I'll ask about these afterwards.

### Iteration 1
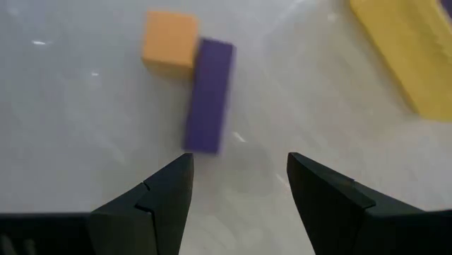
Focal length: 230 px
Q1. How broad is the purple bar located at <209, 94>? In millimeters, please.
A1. Somewhere near 23 millimeters.


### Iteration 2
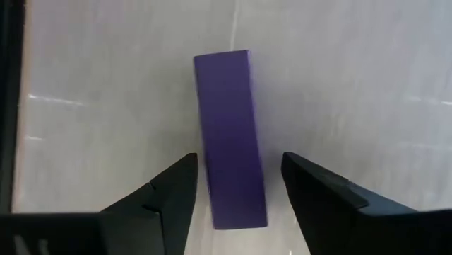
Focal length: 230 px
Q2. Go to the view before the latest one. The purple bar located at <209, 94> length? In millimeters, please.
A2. Best guess, 72 millimeters.

